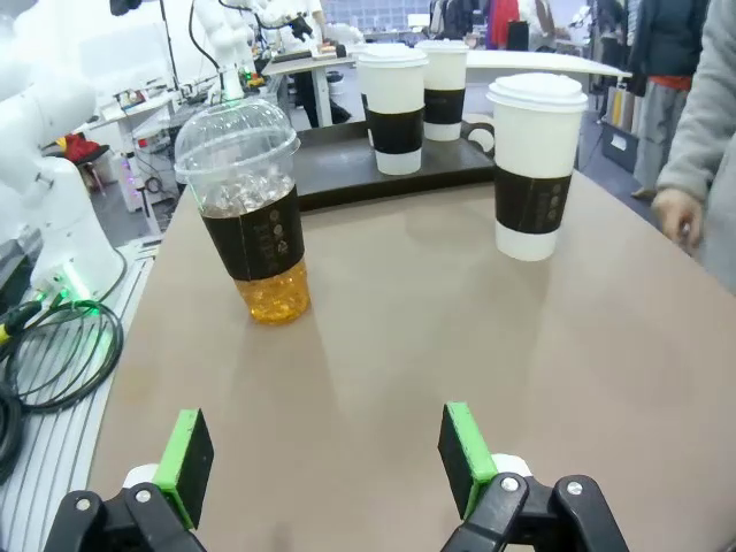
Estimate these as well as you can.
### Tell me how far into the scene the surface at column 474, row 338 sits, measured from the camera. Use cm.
Around 31.2 cm.

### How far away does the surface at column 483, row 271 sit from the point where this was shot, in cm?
Around 38.0 cm.

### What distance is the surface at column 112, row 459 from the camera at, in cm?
Around 24.1 cm.

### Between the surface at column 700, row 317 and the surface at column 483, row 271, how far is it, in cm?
Around 21.8 cm.

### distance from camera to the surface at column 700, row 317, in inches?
Around 11.6 in.

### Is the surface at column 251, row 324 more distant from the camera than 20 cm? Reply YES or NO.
YES.

